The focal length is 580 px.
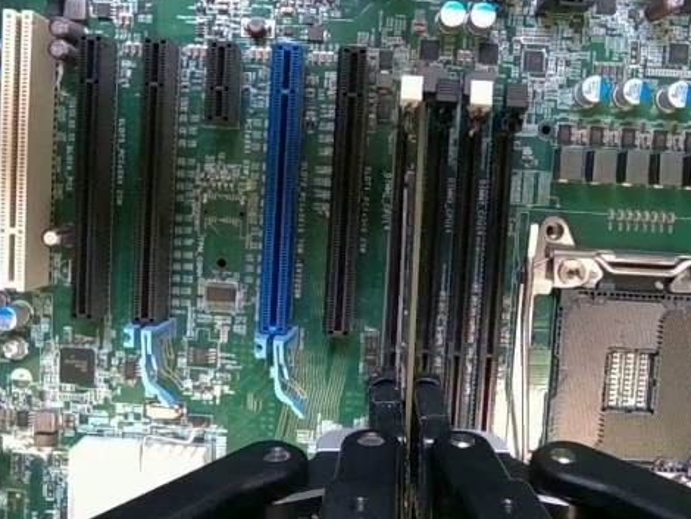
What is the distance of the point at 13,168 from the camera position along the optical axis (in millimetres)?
176

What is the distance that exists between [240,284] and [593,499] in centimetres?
12.6

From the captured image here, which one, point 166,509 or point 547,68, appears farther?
point 547,68

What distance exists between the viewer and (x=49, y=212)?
0.618 ft

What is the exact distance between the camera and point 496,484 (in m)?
0.09

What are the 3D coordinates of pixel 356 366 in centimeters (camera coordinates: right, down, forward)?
(0.4, 3.5, 19.2)

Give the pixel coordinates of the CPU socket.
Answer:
(629,359)

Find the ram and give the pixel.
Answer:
(409,315)

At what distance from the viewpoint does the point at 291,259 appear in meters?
0.19

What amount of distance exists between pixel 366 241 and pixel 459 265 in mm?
31

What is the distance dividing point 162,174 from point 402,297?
86 mm

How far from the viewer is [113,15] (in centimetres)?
18.4

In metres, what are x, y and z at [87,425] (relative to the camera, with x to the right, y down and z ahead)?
(-0.087, 0.056, 0.199)

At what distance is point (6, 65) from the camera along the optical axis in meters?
0.17

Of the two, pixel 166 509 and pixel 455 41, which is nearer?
pixel 166 509

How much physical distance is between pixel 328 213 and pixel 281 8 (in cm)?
6.8

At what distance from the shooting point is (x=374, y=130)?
0.18 m

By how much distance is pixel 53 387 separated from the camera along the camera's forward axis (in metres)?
0.20
